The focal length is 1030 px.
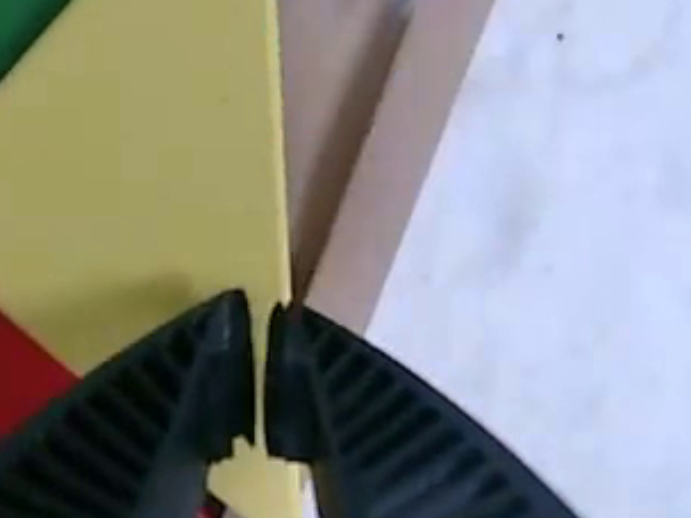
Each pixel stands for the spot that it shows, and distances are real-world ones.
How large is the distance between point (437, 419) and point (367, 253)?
0.05 metres

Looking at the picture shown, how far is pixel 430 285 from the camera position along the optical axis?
0.507 feet

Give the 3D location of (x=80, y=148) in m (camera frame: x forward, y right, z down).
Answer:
(0.145, -0.038, -0.016)

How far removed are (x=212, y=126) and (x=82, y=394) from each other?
48 millimetres

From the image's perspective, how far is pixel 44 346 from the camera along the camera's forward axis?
0.15 m

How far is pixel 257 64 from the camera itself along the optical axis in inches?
5.65

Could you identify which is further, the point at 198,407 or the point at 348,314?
the point at 348,314

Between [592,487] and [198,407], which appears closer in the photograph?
[198,407]

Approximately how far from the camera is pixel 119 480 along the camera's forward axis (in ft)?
0.33

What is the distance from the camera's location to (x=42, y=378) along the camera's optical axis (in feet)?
0.50

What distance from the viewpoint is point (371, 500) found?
0.10m

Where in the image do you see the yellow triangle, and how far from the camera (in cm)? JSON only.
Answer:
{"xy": [132, 148], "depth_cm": 14.5}

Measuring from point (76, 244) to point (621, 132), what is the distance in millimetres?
82

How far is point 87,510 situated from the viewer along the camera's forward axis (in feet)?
0.32

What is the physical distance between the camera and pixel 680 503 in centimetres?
16.2

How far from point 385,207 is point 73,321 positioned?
48 millimetres

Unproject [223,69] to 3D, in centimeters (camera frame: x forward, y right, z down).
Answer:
(14.3, -1.7, -2.7)
